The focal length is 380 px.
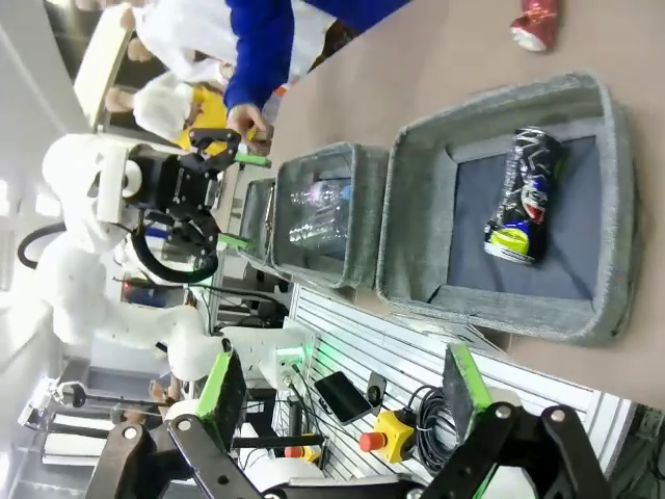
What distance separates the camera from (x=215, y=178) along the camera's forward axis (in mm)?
416

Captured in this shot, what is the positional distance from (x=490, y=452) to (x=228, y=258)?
2.549 metres

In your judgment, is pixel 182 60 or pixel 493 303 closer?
pixel 493 303

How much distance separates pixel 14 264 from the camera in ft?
8.369

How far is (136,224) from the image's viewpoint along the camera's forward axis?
0.420 metres

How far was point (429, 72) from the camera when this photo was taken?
54.5cm

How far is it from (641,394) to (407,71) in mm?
596

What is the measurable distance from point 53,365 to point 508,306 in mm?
5449

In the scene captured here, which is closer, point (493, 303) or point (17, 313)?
point (493, 303)

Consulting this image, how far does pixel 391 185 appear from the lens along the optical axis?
1.508ft

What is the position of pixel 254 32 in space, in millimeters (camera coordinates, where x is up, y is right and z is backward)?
(483, -171, -695)

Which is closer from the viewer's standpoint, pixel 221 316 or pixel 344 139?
pixel 344 139

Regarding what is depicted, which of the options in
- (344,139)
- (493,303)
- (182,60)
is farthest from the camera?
(182,60)

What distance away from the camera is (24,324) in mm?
2836

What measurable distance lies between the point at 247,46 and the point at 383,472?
3.133 feet

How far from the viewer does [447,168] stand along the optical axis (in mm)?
473

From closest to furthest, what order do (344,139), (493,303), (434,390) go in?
(493,303), (434,390), (344,139)

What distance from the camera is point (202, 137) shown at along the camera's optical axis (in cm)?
40.7

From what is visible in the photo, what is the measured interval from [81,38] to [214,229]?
508.9 cm

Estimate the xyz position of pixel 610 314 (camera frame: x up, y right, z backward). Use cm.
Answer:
(-4.3, 21.1, -22.9)

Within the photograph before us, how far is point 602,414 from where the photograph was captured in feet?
1.174

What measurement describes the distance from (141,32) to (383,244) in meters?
1.264

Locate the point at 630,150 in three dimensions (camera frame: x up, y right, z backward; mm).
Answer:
(90, 247, -234)
